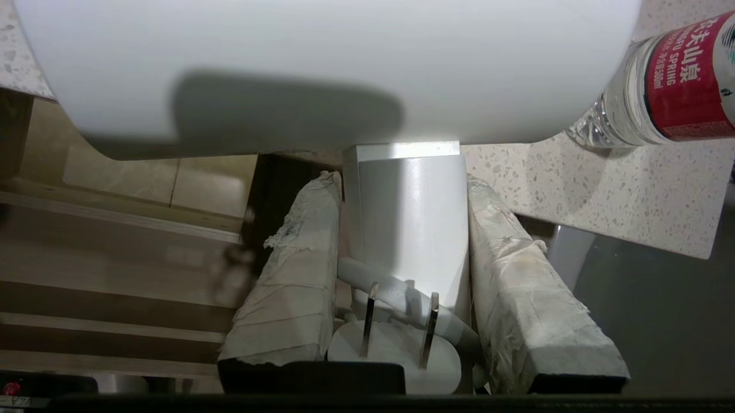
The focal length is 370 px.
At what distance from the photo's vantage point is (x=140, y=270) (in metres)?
0.68

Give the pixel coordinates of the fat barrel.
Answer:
[321, 69]

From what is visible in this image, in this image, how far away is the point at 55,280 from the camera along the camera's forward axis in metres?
0.64

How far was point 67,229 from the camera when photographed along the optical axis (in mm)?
644

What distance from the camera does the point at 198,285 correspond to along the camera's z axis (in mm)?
715

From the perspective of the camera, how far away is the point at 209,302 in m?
0.72

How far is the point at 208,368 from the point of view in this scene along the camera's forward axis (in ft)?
1.94

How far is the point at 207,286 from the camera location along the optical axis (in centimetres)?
72.0
